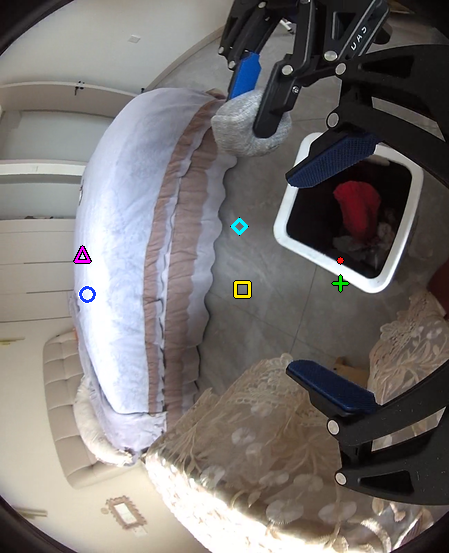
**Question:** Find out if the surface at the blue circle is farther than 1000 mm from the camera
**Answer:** No

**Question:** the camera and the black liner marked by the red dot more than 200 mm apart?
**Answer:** Yes

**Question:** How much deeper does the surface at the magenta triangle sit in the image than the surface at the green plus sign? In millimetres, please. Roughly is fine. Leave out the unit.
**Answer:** 417

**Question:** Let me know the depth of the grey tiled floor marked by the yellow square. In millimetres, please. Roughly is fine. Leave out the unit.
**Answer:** 794

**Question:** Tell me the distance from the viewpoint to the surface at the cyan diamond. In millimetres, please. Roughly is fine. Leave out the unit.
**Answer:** 784

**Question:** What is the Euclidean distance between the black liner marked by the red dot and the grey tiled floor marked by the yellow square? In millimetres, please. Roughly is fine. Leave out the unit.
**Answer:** 527

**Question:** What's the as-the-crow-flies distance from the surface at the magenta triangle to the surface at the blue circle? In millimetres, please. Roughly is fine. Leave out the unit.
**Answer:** 328

